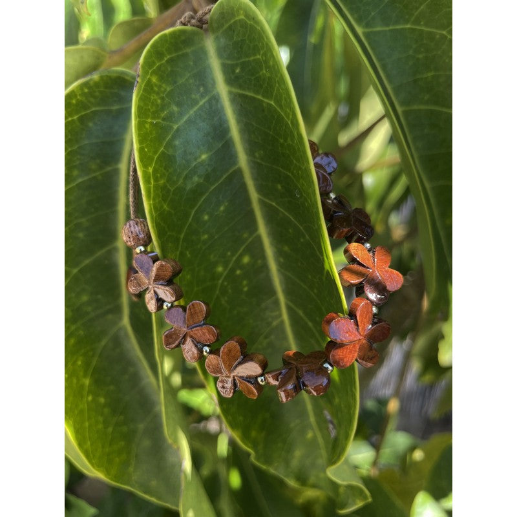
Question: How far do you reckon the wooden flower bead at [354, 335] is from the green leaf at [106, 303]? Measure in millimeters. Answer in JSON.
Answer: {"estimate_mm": 73}

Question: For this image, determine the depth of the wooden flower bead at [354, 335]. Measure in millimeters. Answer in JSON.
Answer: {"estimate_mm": 208}

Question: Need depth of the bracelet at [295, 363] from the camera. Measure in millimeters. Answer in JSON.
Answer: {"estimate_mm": 213}

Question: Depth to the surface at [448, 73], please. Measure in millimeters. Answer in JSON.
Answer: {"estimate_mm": 214}

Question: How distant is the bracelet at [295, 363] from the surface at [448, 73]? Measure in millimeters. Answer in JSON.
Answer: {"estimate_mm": 77}

